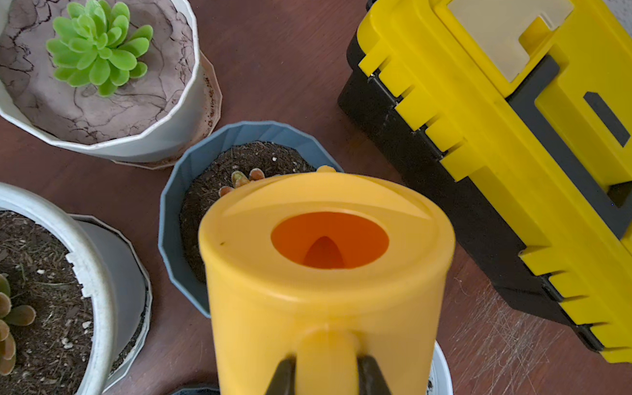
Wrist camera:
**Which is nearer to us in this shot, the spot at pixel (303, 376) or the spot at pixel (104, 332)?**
the spot at pixel (303, 376)

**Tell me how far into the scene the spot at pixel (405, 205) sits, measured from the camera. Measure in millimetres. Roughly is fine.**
118 mm

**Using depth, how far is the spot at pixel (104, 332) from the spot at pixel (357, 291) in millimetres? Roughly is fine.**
183 mm

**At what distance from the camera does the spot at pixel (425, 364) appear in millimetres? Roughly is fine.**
97 mm

